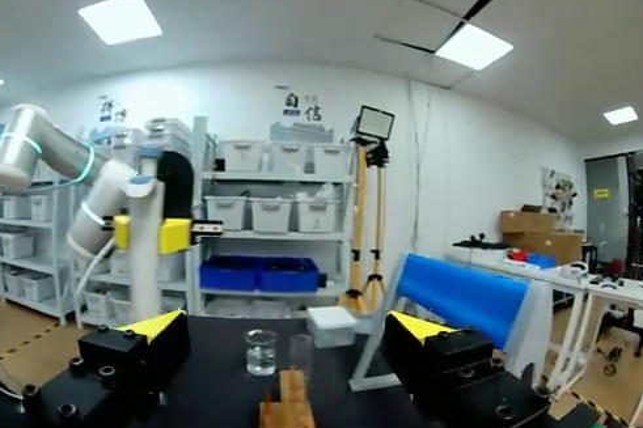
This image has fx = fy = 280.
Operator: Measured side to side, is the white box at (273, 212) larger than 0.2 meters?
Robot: Yes
